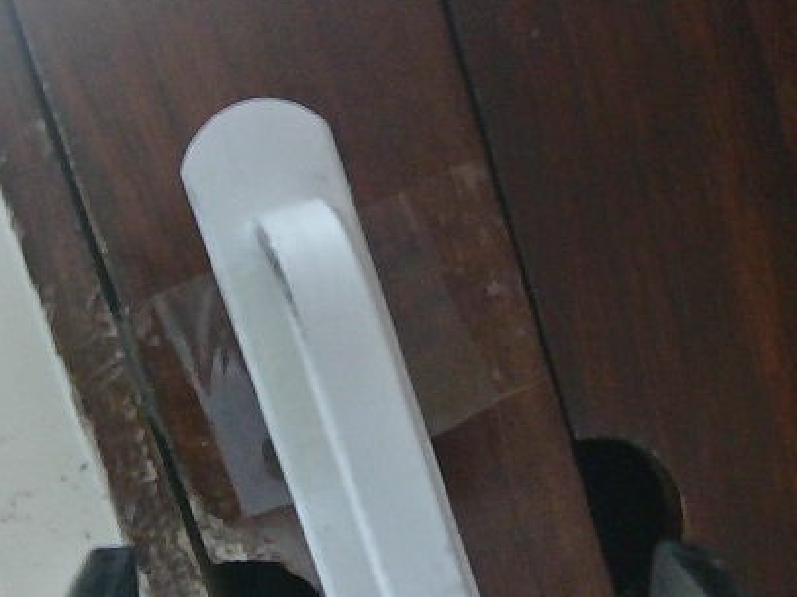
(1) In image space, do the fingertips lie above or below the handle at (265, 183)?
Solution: below
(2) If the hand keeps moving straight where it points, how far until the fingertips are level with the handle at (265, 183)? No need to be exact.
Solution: approximately 1 in
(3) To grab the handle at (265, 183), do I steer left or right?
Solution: left
